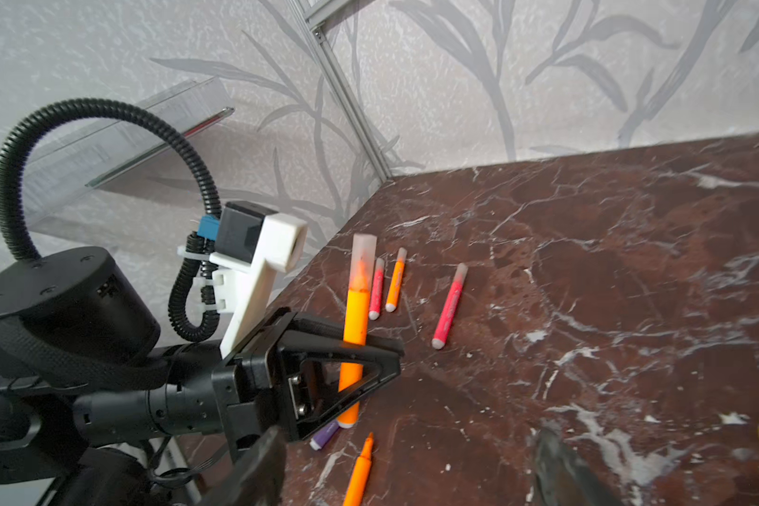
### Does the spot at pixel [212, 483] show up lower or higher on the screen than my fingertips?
In the photo, the spot at pixel [212, 483] appears lower than the fingertips.

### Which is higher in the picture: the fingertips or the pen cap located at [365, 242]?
The pen cap located at [365, 242] is higher in the picture.

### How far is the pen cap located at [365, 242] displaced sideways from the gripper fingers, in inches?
That's 1.0 in left.

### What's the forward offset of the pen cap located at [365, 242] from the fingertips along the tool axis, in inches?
I'd say 5.6 in.

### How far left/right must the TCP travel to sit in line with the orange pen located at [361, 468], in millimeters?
41 mm left to line up with the orange pen located at [361, 468].

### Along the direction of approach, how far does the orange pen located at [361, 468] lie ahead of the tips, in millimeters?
Approximately 140 mm.

